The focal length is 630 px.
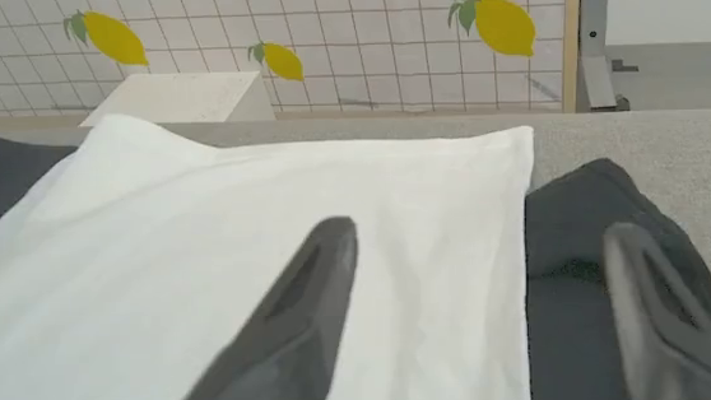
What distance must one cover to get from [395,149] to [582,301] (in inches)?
6.46

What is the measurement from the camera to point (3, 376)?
0.294 m

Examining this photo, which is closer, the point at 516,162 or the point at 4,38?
the point at 516,162

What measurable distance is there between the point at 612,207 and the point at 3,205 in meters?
0.332

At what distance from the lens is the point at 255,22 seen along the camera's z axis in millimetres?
943

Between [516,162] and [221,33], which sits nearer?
[516,162]

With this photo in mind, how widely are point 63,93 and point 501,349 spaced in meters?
1.059

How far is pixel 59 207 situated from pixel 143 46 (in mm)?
709

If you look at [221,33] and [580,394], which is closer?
[580,394]

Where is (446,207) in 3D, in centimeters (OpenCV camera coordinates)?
(4.9, 0.4, 32.7)

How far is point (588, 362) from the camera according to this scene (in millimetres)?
230

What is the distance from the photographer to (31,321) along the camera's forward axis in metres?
0.317

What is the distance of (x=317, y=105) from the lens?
101.1 cm

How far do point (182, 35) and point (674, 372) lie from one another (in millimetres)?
997

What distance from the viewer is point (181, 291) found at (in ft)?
1.029

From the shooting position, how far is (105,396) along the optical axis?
27.5 cm

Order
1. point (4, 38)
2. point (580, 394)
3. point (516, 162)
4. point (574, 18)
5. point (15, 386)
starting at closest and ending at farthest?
point (580, 394), point (15, 386), point (516, 162), point (574, 18), point (4, 38)

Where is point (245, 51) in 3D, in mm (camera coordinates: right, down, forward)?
(-162, -225, 981)

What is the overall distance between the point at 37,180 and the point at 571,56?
0.687m

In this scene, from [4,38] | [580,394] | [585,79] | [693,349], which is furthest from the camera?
[4,38]

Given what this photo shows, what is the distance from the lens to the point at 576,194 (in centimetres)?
26.1

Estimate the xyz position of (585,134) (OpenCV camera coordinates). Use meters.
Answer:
(0.142, -0.040, 0.369)

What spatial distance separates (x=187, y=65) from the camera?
3.363 feet
